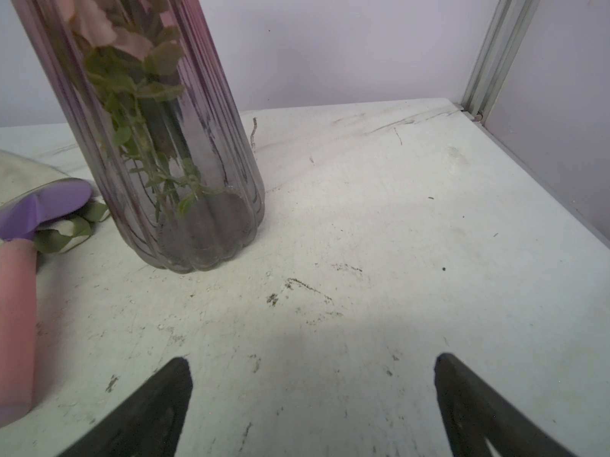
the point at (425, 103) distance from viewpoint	13.9 in
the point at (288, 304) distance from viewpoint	6.8 in
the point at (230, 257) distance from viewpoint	7.6 in
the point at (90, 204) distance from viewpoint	8.2 in
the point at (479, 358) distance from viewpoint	5.8 in
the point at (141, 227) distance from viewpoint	6.2 in
